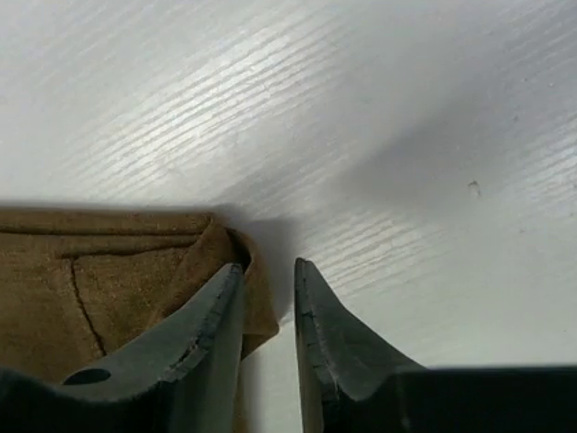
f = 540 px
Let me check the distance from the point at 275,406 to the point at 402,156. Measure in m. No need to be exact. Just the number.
0.12
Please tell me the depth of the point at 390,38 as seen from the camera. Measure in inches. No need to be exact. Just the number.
7
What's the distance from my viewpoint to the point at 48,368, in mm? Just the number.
241
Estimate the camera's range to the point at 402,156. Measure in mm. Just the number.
179
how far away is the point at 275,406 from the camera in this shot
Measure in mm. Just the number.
229
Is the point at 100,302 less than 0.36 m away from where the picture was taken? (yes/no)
yes
